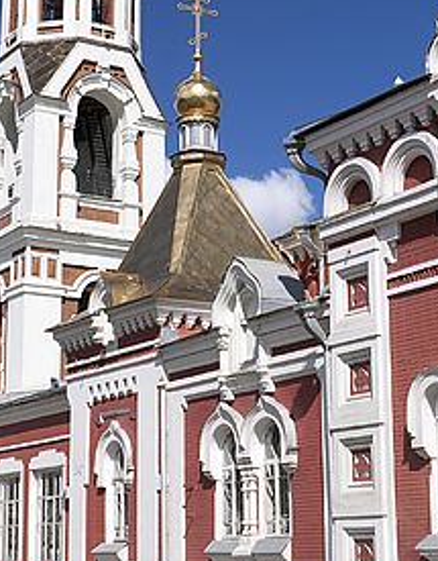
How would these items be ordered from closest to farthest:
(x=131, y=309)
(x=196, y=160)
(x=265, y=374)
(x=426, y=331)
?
(x=426, y=331) → (x=265, y=374) → (x=131, y=309) → (x=196, y=160)

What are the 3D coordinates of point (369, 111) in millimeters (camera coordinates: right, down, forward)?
(1637, -1836, 14738)

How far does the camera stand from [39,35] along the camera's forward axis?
34.5m

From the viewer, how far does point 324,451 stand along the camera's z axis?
51.4ft

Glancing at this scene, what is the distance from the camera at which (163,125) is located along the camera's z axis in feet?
114

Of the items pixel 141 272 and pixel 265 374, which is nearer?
pixel 265 374

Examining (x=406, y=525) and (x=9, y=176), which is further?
(x=9, y=176)

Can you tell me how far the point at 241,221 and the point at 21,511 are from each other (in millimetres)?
6581

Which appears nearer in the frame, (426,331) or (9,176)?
(426,331)

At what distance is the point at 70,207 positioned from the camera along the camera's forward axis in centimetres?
3285

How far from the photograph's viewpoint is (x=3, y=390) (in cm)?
3263

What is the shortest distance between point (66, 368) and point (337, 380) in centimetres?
796

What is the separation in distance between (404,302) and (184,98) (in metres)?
10.7

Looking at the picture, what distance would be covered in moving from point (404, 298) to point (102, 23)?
2258cm

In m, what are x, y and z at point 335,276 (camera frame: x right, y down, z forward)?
(1.30, -0.05, 15.28)

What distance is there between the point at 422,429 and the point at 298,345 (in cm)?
290

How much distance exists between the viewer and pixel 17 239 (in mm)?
32398

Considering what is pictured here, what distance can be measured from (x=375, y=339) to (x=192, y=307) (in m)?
5.34

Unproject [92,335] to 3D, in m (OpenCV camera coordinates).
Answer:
(-1.92, 0.83, 20.97)

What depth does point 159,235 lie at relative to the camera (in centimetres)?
2242

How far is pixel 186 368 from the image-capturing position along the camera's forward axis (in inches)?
740

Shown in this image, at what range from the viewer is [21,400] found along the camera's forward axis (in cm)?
2450

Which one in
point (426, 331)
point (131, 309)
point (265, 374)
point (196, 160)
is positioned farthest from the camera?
point (196, 160)
